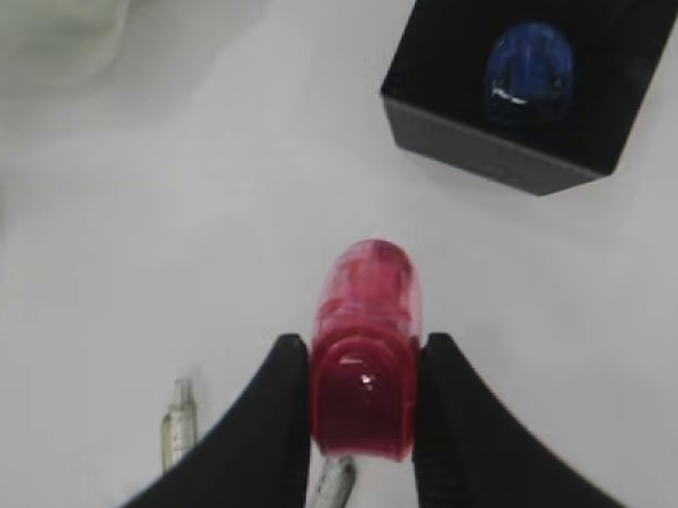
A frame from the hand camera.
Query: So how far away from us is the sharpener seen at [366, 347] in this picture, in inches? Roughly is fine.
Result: 4in
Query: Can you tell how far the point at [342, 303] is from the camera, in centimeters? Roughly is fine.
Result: 11cm
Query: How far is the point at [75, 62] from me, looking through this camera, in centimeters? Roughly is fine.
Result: 31cm
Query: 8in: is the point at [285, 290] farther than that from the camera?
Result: yep
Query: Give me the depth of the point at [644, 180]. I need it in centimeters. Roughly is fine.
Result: 27cm
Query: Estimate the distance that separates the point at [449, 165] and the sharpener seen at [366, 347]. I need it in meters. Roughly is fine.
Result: 0.19m
